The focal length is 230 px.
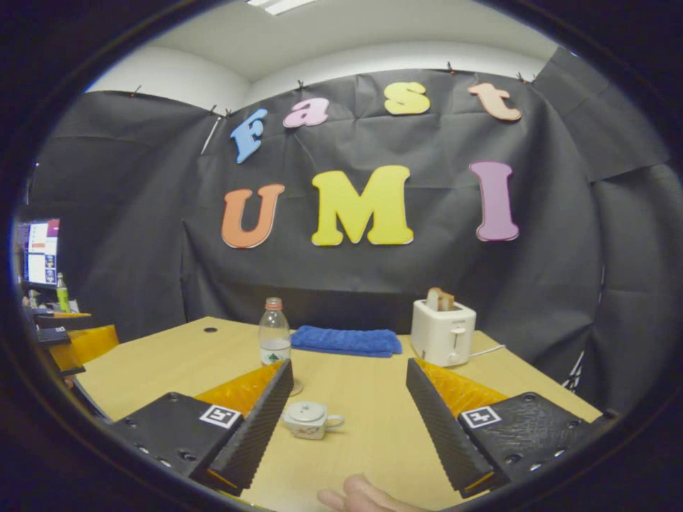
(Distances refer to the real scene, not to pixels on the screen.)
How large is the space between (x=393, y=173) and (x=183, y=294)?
1.079 metres

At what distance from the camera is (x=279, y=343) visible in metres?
0.376

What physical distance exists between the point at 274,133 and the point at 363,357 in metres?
1.149

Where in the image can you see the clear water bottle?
(274,334)

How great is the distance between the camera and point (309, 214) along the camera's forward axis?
883mm

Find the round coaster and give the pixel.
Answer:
(296, 387)

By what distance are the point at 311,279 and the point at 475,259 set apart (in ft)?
1.886

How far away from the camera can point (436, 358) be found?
490 millimetres

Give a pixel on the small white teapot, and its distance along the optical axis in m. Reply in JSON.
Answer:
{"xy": [308, 418], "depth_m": 0.251}

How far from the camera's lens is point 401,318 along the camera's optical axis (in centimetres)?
77.5

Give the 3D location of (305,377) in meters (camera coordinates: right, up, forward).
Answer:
(-0.089, -0.326, 0.487)

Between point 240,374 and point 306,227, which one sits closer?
point 240,374

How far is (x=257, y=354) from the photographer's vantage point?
0.611m

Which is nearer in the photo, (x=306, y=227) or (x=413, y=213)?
(x=413, y=213)

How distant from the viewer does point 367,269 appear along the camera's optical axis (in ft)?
2.608

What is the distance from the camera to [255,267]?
2.942ft

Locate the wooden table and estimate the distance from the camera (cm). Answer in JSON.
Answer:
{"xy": [365, 441], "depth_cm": 25.1}

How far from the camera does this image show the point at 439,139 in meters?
0.721

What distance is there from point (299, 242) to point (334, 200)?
222mm

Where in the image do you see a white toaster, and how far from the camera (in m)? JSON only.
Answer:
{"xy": [442, 331], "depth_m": 0.490}

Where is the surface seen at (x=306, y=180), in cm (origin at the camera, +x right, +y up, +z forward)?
(-13.7, 34.3, 89.1)

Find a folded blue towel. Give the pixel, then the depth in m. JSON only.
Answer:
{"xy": [343, 340], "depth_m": 0.731}

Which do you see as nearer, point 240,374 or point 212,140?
point 240,374
